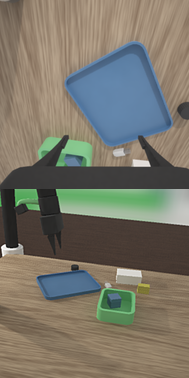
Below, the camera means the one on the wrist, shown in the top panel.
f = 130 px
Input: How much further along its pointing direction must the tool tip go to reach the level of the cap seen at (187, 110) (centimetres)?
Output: 9.8 centimetres
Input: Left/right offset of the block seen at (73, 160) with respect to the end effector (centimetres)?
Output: 7.2 centimetres left
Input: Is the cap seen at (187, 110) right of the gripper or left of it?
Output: Right
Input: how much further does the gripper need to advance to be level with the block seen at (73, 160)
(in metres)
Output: 0.130 metres
